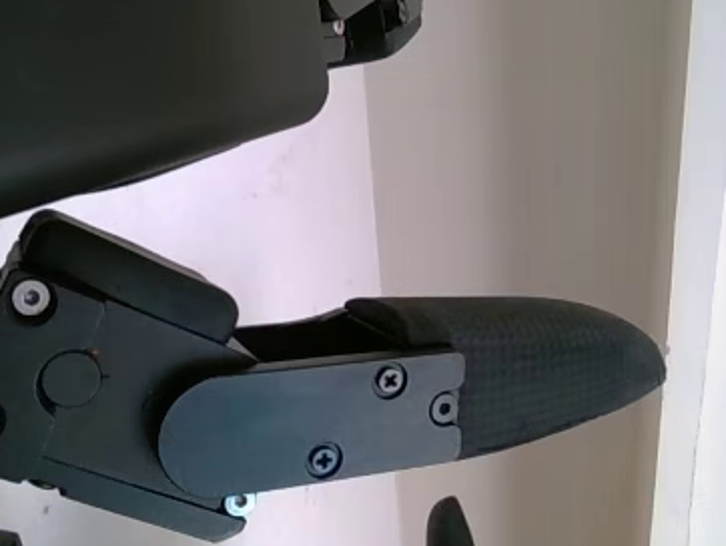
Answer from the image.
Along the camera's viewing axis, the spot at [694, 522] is 448 millimeters out.
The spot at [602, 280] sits 416 millimeters from the camera.
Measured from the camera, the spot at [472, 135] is 416 millimeters away.
